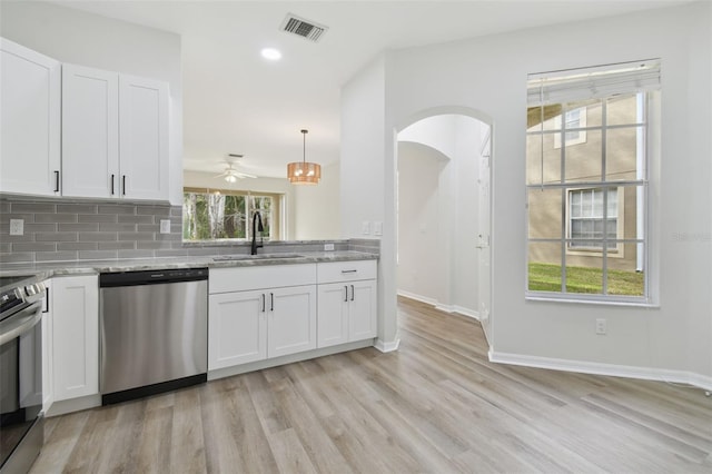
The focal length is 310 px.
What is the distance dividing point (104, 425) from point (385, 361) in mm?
1984

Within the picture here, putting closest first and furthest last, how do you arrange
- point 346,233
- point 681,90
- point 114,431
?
point 114,431
point 681,90
point 346,233

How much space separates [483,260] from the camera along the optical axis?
12.1 feet

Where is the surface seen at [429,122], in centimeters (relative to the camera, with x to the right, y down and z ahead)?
(99, -153, 421)

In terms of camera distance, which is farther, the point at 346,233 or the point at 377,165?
the point at 346,233

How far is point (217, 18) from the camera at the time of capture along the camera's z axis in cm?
253

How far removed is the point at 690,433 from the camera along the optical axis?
69.7 inches

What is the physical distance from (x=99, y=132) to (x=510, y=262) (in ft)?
11.0

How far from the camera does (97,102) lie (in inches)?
86.3

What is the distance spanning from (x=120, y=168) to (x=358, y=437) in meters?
2.43

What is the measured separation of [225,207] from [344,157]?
5.84 m

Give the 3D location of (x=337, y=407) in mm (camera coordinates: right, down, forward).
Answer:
(-119, 1111, 2037)

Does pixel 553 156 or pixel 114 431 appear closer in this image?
pixel 114 431

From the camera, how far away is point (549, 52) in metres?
2.67

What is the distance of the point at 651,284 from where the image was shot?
249 cm

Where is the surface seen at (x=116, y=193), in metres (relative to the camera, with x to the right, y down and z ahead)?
(-1.74, -0.32, 2.27)

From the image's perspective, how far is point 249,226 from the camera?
341 inches

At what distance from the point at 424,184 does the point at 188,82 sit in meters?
3.45

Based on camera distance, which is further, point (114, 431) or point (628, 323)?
point (628, 323)

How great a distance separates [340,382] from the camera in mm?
2387

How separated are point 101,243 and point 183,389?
4.28 feet

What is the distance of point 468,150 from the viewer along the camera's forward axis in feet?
14.1

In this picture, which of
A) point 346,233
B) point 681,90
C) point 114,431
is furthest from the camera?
point 346,233
